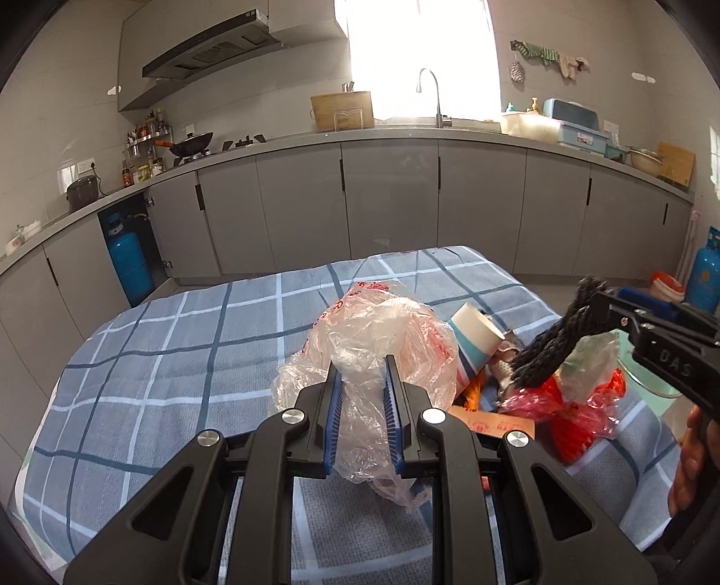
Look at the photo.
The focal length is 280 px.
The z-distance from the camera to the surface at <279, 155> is 113.1 centimeters.
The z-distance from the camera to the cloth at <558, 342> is 18.1 centimeters.
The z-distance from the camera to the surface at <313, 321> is 40.1 centimeters.
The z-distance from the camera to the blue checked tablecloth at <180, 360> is 34.2 centimeters.
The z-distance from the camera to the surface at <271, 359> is 34.4 centimeters.
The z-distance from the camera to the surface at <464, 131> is 96.8 centimeters.
